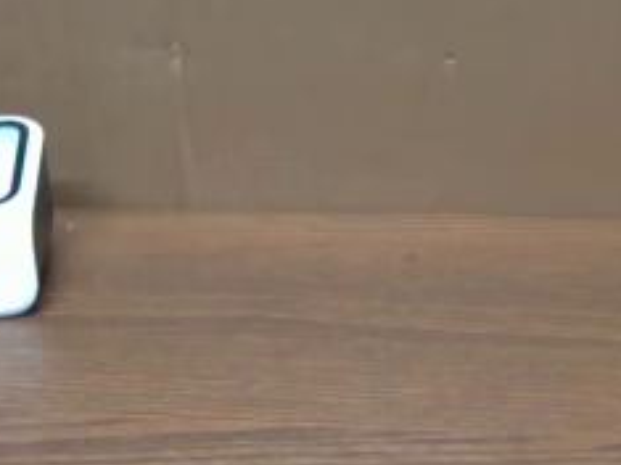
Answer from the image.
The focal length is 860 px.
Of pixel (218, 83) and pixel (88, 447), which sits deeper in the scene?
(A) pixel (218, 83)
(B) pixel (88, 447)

(A) pixel (218, 83)

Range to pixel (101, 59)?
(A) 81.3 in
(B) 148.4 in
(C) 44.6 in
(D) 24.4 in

(D) 24.4 in

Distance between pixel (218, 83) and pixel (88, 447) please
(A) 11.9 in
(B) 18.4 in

(A) 11.9 in

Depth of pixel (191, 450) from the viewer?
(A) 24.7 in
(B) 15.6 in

(B) 15.6 in

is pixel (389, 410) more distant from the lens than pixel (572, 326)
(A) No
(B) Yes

(A) No

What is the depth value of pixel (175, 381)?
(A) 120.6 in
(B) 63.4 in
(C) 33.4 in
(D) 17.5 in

(D) 17.5 in

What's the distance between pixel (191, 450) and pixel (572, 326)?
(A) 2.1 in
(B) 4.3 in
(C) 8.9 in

(C) 8.9 in

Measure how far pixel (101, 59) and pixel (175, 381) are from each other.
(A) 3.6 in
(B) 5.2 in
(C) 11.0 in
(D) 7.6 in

(C) 11.0 in

